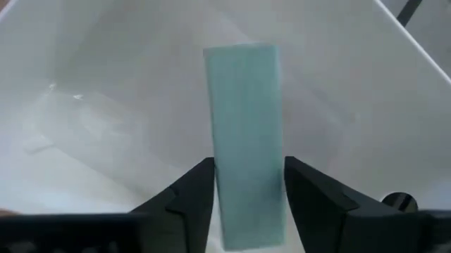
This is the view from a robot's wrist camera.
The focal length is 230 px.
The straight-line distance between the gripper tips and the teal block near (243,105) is 3.1 cm.
